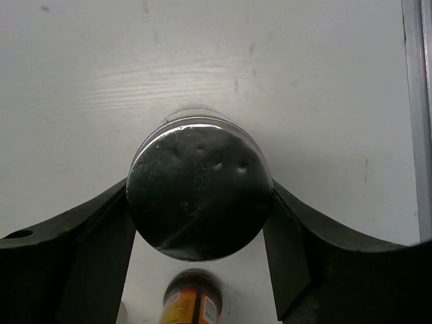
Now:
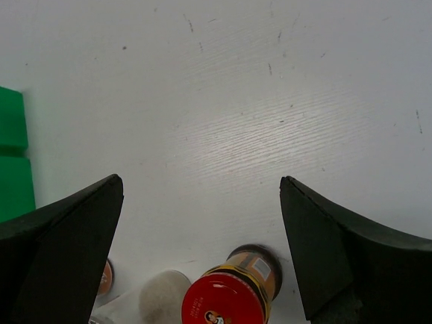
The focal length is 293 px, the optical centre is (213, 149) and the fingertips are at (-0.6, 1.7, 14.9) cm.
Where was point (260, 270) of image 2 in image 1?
[209, 318]
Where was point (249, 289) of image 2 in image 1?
out of view
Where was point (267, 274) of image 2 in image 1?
[214, 317]
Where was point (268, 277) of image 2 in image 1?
[216, 320]
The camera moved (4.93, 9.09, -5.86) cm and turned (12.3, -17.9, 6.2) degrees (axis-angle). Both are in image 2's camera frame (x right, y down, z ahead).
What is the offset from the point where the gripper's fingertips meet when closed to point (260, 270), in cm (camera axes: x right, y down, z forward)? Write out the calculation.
Same point in image 1: (209, 318)
Lens distortion: small
With the camera's turn undone = (209, 318) rotated by (-12.3, 17.9, -6.2) degrees = (339, 424)
Shift in y = 424 − 270 = 154 px
Pixels from centre = 424 − 149 = 275 px
Depth = (focal length × move down − pixels from centre × move ahead) ÷ shift = (293 × 9.09 − 275 × (-5.86)) ÷ 154 = (2663.37 − (-1611.5)) ÷ 154 = 4274.87 ÷ 154 = 27.8 cm
Right of the camera = (x − centre x) × depth ÷ focal length = (260 − 213) × 27.8 ÷ 293 = 4.5 cm
Down from the camera = (y − centre y) × depth ÷ focal length = (270 − 149) × 27.8 ÷ 293 = 11.5 cm
From the fingertips = (right, down, depth) − fingertips = (4.5, 11.5, 27.8) − (-0.6, 1.7, 14.9) = (5.1, 9.8, 12.9) cm
Would the fingertips close on that exact spot? no
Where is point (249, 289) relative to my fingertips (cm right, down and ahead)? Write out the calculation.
Same point in image 1: out of view, so can't triangulate
Depth ≈ 21.8 cm
Right of the camera = (x − centre x) × depth ÷ focal length = (249 − 213) × 21.8 ÷ 293 = 2.7 cm
Down from the camera = (y − centre y) × depth ÷ focal length = (289 − 149) × 21.8 ÷ 293 = 10.4 cm
From the fingertips = (right, down, depth) − fingertips = (2.7, 10.4, 21.8) − (-0.6, 1.7, 14.9) = (3.3, 8.7, 6.9) cm
Would the fingertips close on that exact spot? no
